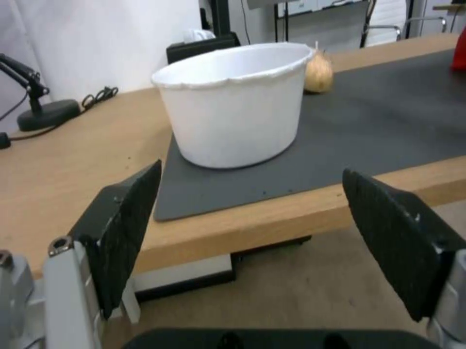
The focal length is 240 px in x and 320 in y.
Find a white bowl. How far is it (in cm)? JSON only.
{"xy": [232, 100], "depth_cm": 25.6}
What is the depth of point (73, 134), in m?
0.53
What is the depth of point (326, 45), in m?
2.99
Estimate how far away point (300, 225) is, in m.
0.24
